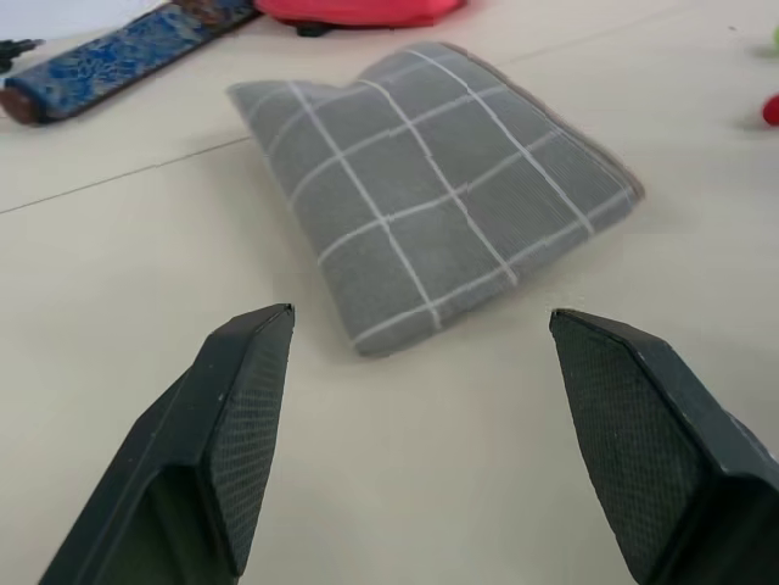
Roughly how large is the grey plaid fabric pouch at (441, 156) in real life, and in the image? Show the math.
Real span ≈ 12.9 cm
Edge pixels: (302, 226), (543, 106)
Span in the image = √((543 − 302)² + (226 − 106)²) = 269 px
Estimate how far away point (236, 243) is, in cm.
23.5
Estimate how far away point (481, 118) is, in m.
0.219
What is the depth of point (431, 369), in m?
0.169
